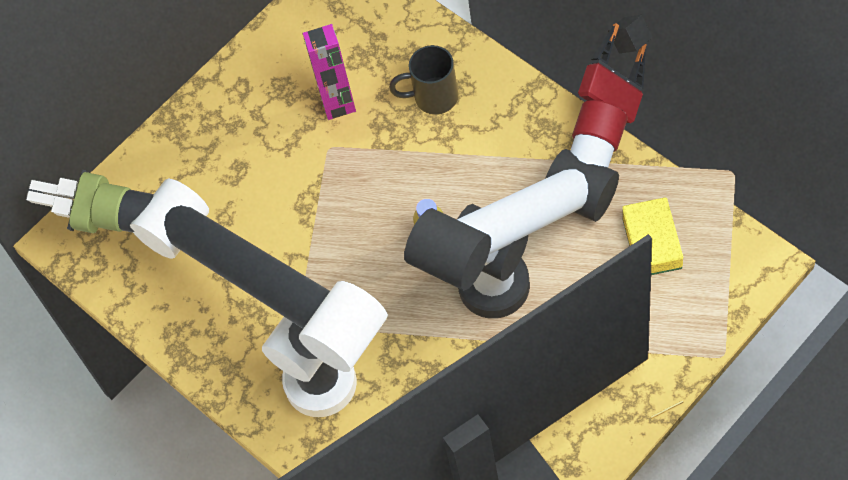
Measure how far the spot at 379,339 and the box at pixel 329,71 are from each other. (in m) A rough figure will do. 0.4
The mug at pixel 430,80 and the spot at 74,140: distance? (in m) A rough figure will do. 0.6
What's the camera's distance to the spot at 191,11? (in m) A rough figure will do. 2.8
Give me the range from the camera to the box at pixel 329,71. (in m) A rough figure will do. 2.7
Estimate how far from the lens the sponge at pixel 659,228 is. (in m) A rough figure will do. 2.6
In three-dimensional space, how far apart are the sponge at pixel 659,228 and the spot at 758,193? (in m) A rough figure will do. 0.7
Depth of the spot at 355,421 from the viewer? (in m) A rough figure will do. 2.6
Can you tell how far the mug at pixel 430,80 is from the camera? (in m) A rough figure will do. 2.8
